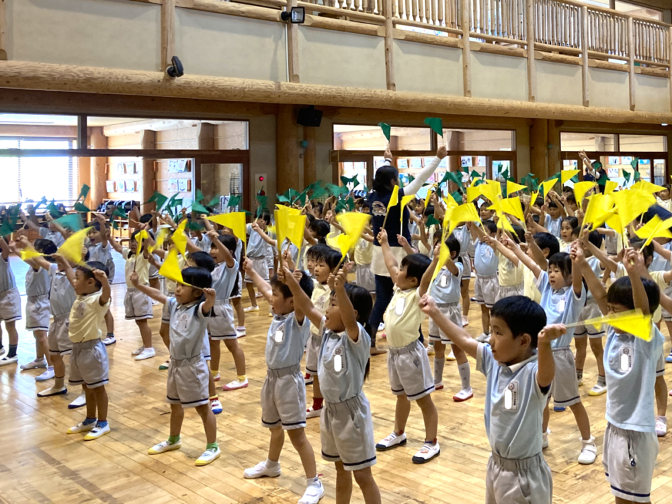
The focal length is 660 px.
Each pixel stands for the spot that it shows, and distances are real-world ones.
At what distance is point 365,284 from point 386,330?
3.60 metres

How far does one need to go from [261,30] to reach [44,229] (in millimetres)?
3684

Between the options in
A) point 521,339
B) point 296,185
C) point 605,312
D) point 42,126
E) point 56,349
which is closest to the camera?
point 521,339

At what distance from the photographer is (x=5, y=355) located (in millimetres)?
6469

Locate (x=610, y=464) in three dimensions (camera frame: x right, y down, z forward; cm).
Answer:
(112, 86, 270)

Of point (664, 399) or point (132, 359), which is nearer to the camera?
point (664, 399)

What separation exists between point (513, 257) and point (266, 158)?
7.39 meters

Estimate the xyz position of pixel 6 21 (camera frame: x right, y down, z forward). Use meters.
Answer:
(-3.30, -2.30, 6.64)

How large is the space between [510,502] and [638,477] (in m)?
0.65

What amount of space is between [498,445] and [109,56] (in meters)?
6.50

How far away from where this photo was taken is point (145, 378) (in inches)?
223

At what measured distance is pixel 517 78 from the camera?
11.2 meters

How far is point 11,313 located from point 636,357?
5.41 meters

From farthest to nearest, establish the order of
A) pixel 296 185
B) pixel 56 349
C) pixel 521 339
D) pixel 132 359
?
pixel 296 185, pixel 132 359, pixel 56 349, pixel 521 339

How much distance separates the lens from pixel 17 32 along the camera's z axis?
6.73 meters

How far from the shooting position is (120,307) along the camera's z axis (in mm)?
8984

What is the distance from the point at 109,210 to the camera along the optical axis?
7539 millimetres

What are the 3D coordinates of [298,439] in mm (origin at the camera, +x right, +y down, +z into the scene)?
(-189, 951, 3363)

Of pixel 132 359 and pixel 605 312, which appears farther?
pixel 132 359

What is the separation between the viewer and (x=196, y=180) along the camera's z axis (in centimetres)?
1027

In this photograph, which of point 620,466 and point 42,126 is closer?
point 620,466

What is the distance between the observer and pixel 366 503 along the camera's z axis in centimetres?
290

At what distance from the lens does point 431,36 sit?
32.7ft
